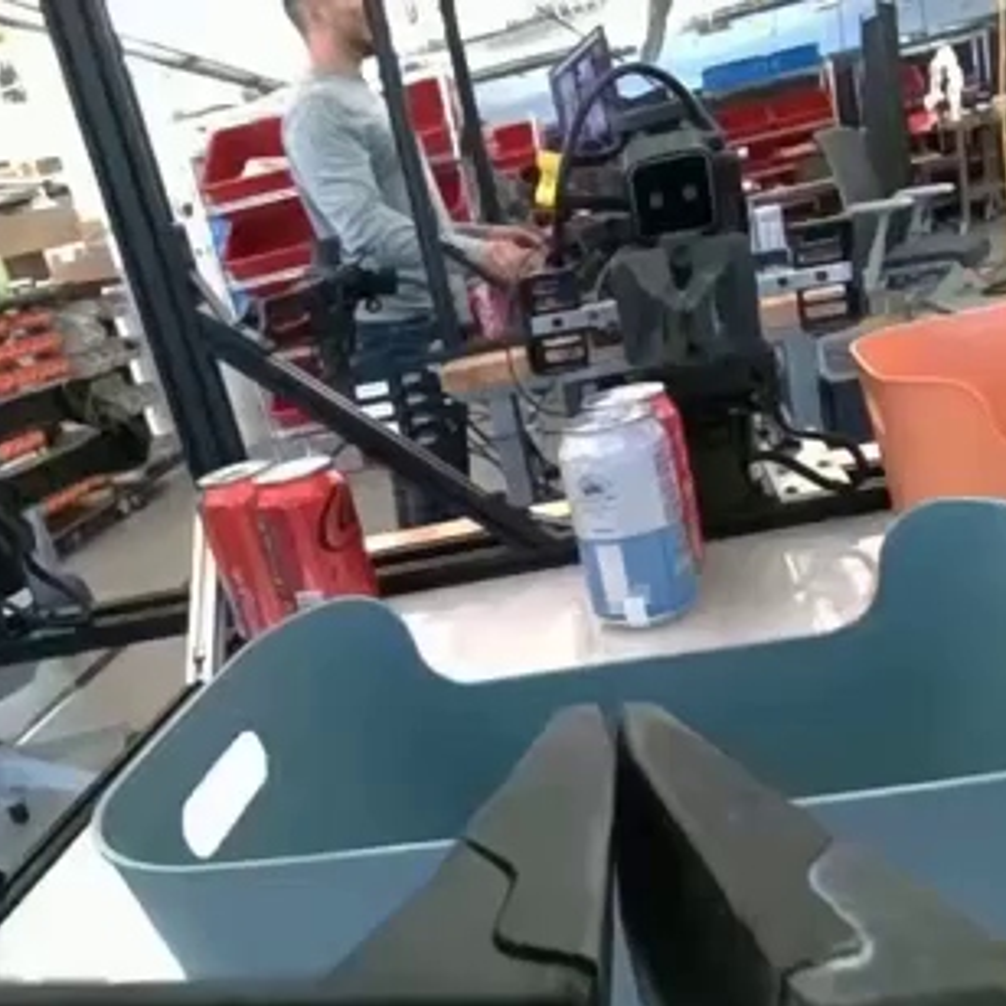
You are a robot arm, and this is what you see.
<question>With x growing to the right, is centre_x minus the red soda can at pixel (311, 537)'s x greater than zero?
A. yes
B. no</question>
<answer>A. yes</answer>
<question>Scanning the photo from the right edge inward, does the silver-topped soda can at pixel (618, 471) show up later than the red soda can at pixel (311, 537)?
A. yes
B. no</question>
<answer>B. no</answer>
